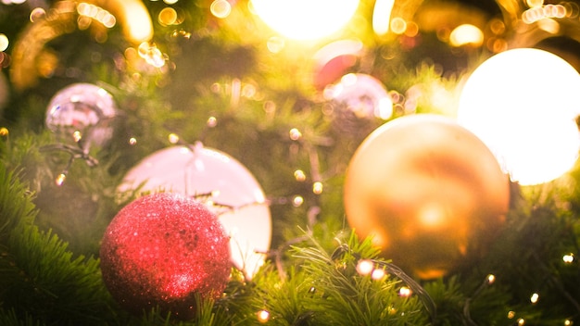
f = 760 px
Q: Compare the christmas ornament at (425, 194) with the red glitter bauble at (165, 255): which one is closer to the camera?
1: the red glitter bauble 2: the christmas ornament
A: 1
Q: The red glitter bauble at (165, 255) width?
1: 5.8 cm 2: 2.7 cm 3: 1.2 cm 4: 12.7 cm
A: 1
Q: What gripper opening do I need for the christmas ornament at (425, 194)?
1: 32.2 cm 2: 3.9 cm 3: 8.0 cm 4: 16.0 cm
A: 3
